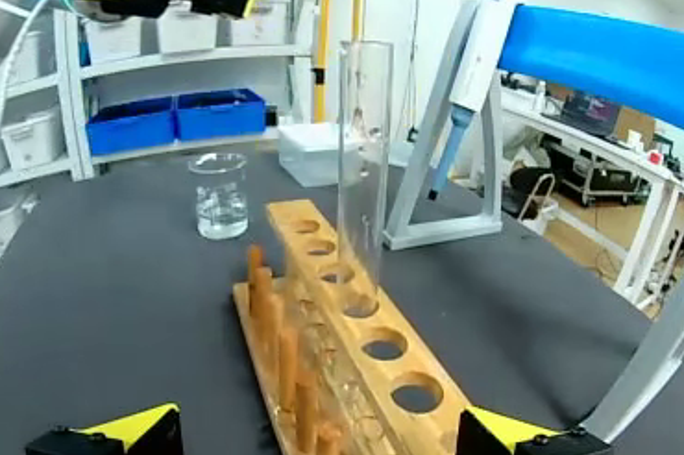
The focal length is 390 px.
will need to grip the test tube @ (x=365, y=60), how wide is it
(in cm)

Probably around 1.9 centimetres.

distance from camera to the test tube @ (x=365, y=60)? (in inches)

5.1 inches, roughly.

